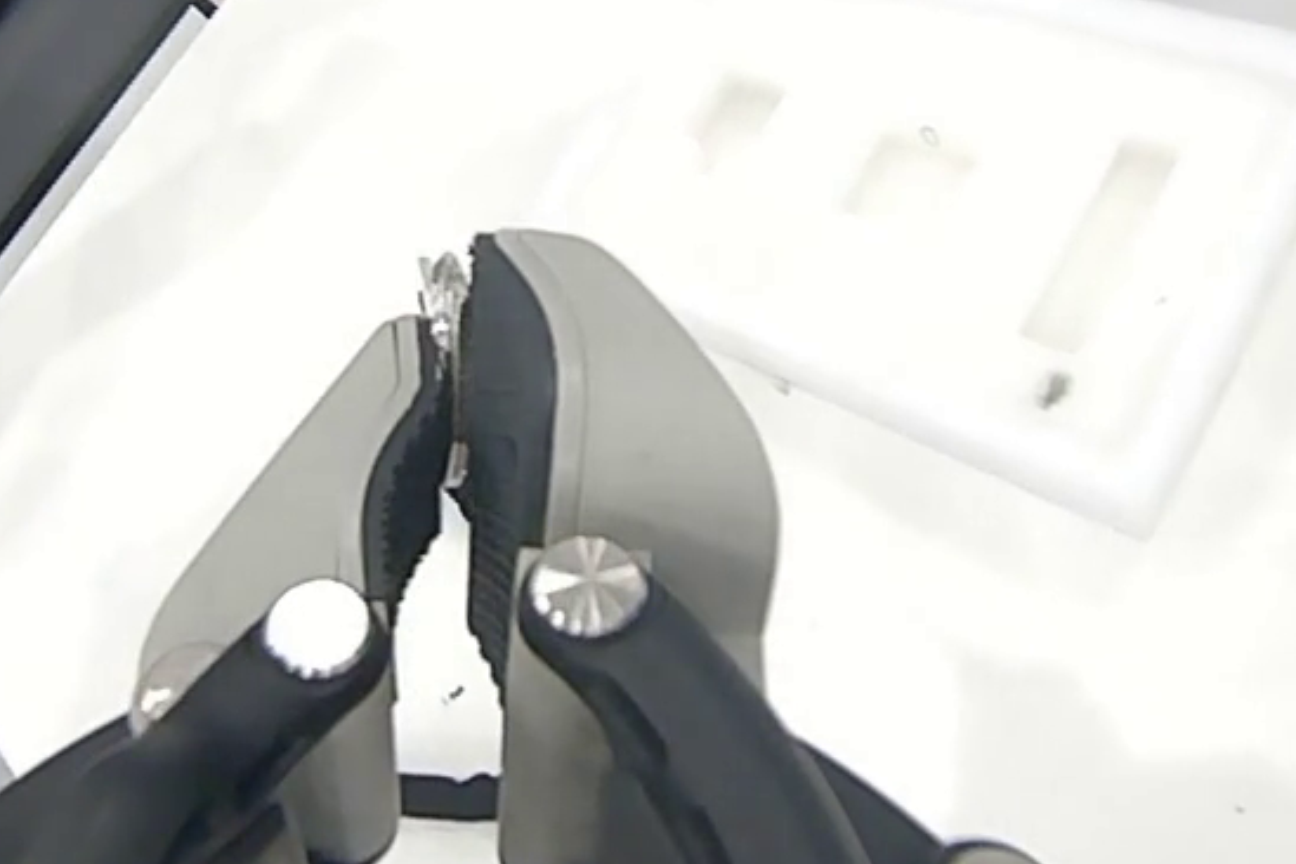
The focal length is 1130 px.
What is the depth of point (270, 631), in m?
0.083
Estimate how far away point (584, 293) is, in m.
0.112
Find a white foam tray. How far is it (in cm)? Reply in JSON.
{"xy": [1006, 218], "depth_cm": 47.0}
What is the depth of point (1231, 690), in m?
0.392
